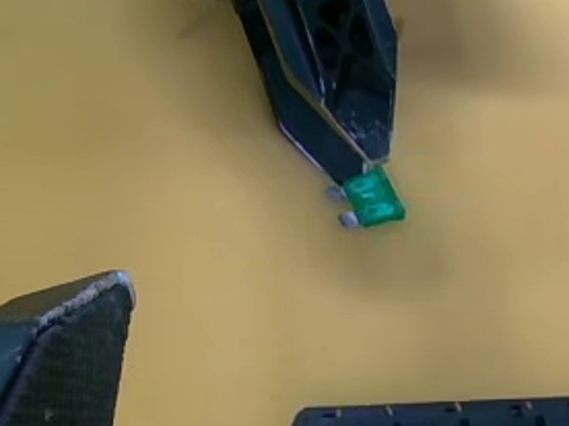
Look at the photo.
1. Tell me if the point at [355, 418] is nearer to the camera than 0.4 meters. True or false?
true
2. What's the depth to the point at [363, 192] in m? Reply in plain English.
It's roughly 0.214 meters from the lens.
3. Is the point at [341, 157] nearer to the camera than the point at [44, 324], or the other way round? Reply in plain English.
That's the point at [44, 324].
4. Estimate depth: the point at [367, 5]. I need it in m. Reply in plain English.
Depth: 0.208 meters.
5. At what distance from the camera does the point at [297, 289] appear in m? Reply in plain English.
Its depth is about 0.220 meters.
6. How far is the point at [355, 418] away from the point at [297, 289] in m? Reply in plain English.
Straight line: 0.051 meters.
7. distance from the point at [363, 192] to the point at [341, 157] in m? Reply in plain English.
I'd say 0.014 meters.
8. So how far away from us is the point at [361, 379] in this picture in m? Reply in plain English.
That's 0.210 meters.
